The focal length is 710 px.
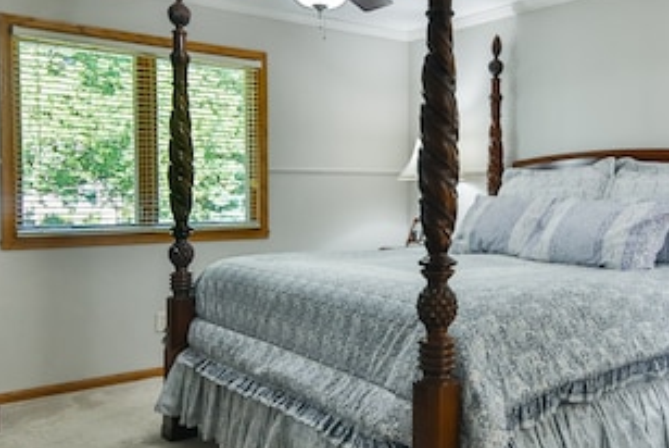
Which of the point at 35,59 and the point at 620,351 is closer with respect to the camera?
the point at 620,351

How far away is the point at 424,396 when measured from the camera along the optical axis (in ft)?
6.24

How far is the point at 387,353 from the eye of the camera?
222 centimetres

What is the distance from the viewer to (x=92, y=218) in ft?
14.6

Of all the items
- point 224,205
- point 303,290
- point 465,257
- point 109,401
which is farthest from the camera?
point 224,205

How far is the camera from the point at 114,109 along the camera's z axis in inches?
177

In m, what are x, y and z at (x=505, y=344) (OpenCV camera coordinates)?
(0.51, 0.36, 2.06)

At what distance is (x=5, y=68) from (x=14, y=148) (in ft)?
1.45

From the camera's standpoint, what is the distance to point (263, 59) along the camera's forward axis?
500 cm

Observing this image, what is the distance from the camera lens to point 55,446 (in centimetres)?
347

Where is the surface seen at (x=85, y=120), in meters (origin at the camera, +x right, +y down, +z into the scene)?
(-1.46, -0.61, 4.40)

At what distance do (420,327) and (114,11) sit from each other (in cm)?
323

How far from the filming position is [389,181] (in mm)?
5665

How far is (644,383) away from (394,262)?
1.19 m

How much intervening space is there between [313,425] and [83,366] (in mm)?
2457

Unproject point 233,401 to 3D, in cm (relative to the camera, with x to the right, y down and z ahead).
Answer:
(-41, 74, 302)

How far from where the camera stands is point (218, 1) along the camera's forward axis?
4779 millimetres

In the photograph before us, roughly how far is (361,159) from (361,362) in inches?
131

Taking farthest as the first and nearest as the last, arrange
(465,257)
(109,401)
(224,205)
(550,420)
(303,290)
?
(224,205), (109,401), (465,257), (303,290), (550,420)

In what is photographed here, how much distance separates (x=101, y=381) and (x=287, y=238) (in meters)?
1.54

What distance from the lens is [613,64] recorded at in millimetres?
4055

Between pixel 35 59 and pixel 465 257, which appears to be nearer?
pixel 465 257

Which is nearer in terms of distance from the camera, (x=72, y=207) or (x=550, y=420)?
(x=550, y=420)
